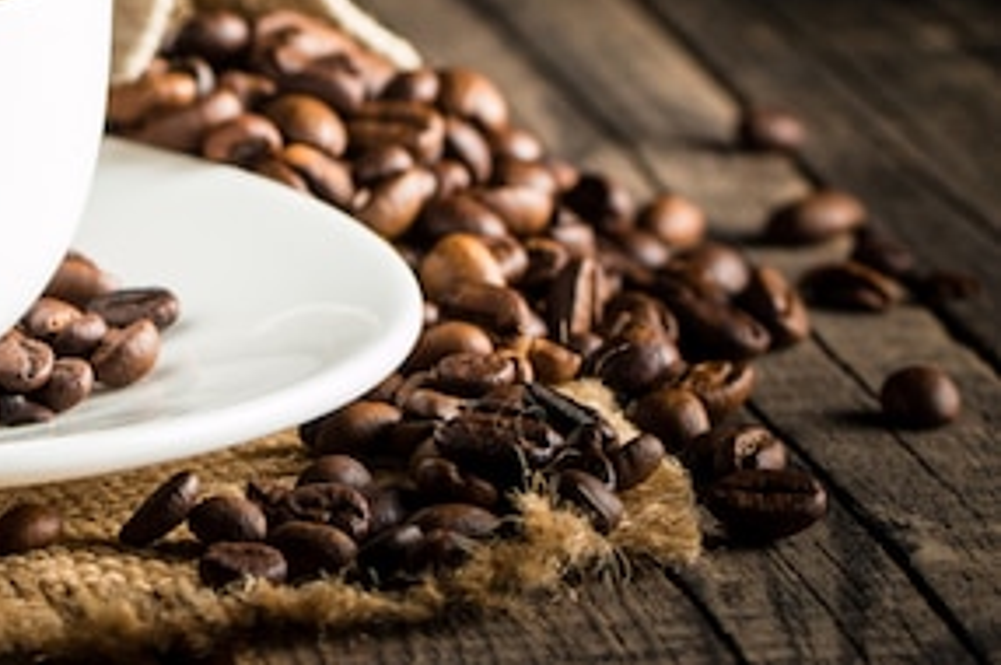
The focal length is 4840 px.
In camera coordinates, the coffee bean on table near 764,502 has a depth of 52.2 centimetres.
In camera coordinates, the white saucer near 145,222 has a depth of 55.6 centimetres.
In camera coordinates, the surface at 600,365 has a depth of 56.1 centimetres.
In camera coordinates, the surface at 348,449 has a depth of 52.9 centimetres.
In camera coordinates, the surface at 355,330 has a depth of 51.7 centimetres.
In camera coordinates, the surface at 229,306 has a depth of 53.3 centimetres.
